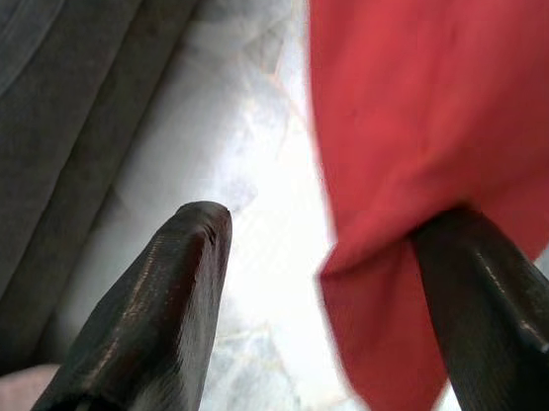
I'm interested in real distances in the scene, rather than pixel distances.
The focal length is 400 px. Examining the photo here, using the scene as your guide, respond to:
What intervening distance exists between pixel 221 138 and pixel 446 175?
2.546 feet

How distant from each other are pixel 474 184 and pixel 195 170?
0.789m

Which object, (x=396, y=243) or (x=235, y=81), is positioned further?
(x=235, y=81)

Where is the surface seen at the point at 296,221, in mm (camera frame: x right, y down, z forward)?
(40, 30, 743)

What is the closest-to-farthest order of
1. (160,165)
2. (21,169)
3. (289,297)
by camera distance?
(21,169) < (289,297) < (160,165)

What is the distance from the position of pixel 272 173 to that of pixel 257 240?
131mm

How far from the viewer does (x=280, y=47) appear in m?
0.813

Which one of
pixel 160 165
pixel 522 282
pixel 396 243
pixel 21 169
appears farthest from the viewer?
pixel 160 165

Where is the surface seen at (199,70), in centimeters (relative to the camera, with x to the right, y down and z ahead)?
(-16.3, -29.4, 87.2)

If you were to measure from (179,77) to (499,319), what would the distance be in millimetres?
912

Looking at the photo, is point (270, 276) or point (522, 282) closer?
point (522, 282)

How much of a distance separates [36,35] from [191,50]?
398 millimetres

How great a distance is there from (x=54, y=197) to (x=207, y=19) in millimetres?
501

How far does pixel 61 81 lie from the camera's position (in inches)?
22.73

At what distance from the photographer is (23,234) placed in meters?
0.619

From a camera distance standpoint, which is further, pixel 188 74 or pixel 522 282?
pixel 188 74

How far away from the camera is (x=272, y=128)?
0.787 m

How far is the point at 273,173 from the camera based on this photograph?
77.2 centimetres

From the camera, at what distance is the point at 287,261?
736mm

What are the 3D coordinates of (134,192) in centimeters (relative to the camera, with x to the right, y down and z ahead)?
(-30.3, -2.9, 88.2)

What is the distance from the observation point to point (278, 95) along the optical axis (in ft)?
2.605

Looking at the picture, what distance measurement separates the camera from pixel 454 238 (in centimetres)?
7.3

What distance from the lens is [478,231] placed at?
72 mm
